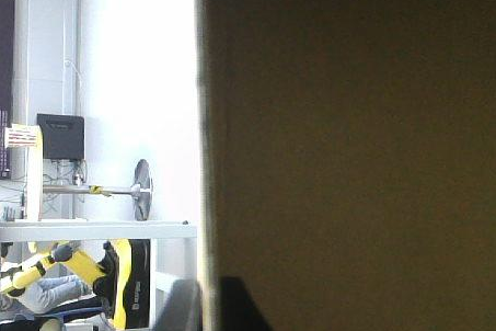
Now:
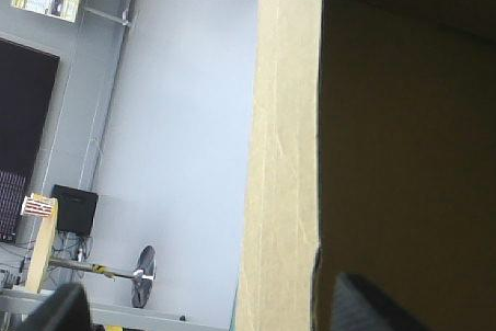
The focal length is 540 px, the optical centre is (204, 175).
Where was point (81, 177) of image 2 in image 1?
[63, 102]
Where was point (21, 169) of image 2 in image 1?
[0, 103]
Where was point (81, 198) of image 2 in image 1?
[68, 124]
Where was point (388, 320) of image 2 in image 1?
on the gripper
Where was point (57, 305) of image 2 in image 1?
on the gripper
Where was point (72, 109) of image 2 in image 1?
[40, 32]
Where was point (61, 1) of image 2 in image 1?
out of view
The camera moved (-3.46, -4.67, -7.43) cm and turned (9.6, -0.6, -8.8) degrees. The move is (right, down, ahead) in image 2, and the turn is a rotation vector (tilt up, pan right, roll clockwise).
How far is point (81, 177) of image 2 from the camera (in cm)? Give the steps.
In image 1: (63, 102)
Lens distortion: small
Corrected for the turn = (63, 102) rotated by (-9.6, 0.6, 8.8) degrees = (76, 173)
Disparity in x = 76 - 81 = -5 px, too small to triangulate
Estimated depth ~ 641.0 cm
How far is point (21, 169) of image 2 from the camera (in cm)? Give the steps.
In image 1: (0, 103)
Lens distortion: small
Corrected for the turn = (0, 103) rotated by (-9.6, 0.6, 8.8) degrees = (15, 164)
Disparity in x = 15 - 21 = -6 px, too small to triangulate
Estimated depth ~ 630.2 cm
